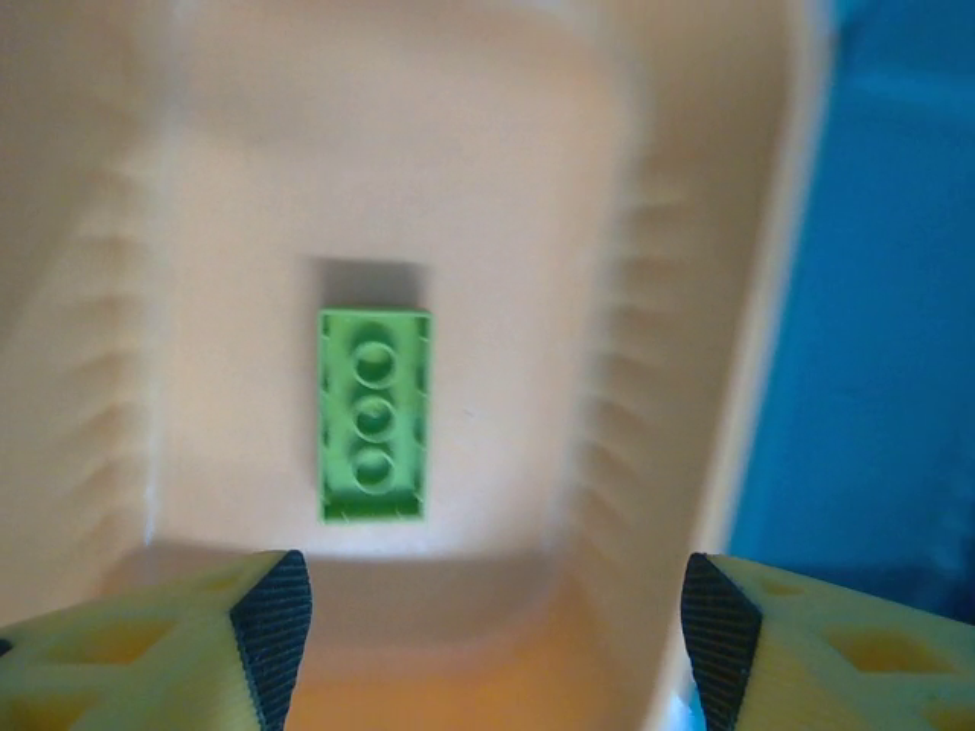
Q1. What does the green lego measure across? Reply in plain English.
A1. To fit around the green lego, the fingers should spread 3.2 cm.

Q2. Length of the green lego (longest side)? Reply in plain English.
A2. Taking its longest dimension, the green lego measures about 6.4 cm.

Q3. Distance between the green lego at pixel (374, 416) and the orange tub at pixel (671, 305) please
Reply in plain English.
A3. The estimated distance from the orange tub to the green lego is 8.9 cm.

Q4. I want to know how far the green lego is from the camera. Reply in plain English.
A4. In this image, the depth of the green lego is roughly 17.4 cm.

